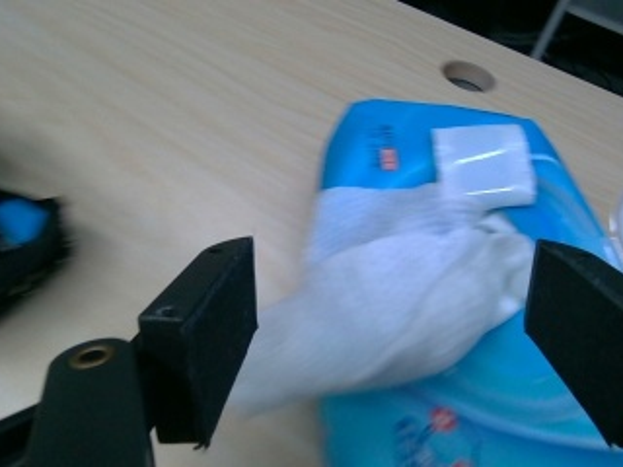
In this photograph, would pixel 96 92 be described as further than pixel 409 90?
No

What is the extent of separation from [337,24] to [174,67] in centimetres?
16.3

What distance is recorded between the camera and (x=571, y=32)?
1.39m

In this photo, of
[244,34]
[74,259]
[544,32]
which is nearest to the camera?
[74,259]

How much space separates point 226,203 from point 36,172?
10.8 centimetres

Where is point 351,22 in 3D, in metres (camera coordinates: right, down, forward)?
(0.039, -0.204, 0.405)

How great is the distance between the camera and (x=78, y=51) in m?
0.33

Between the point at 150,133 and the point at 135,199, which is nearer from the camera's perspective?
the point at 135,199

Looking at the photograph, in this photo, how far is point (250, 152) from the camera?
0.28 m

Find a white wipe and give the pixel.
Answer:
[396, 292]

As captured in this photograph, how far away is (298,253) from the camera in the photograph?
230mm

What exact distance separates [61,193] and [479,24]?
141.6 centimetres

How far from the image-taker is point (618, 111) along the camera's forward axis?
0.35 metres

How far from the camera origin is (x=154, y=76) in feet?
1.05

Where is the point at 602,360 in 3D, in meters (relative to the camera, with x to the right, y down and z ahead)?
(0.050, 0.022, 0.068)

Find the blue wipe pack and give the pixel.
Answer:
(444, 429)

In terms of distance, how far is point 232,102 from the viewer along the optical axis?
30.8 centimetres

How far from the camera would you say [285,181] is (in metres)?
0.26

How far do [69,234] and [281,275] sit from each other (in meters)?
0.11
